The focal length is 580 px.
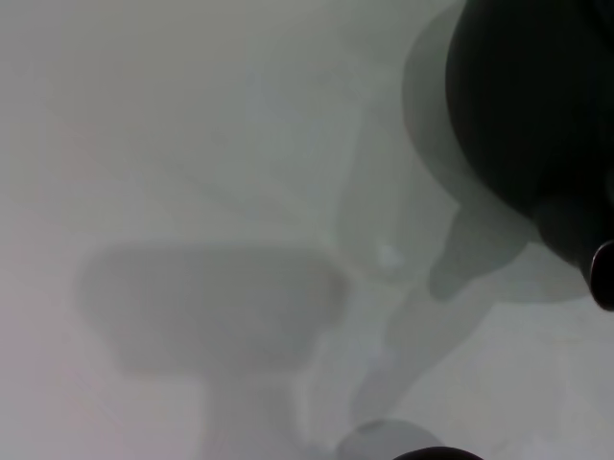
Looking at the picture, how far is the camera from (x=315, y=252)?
0.240 metres

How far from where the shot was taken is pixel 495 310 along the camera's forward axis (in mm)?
242

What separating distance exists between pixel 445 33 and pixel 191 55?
0.113m

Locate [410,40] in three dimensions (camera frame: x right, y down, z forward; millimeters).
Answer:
(49, -85, 261)

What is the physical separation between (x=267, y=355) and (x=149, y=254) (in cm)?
6.2

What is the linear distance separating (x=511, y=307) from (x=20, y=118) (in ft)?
0.701

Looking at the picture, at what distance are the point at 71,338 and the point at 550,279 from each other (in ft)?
0.636

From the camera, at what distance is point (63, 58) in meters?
0.245

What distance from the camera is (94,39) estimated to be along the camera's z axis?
247 millimetres

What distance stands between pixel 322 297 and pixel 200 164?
7.5 centimetres

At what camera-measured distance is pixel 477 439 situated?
231 mm

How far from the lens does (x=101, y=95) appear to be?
0.243 m

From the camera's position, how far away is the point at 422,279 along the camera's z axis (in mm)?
242

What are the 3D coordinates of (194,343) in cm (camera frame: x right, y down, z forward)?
(-4.2, 4.4, 22.9)

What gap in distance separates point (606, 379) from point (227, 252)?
16.3cm

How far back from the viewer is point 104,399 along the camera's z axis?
0.221 meters

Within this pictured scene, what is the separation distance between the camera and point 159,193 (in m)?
0.239

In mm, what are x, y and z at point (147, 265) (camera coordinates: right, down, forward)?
(-61, 13, 233)
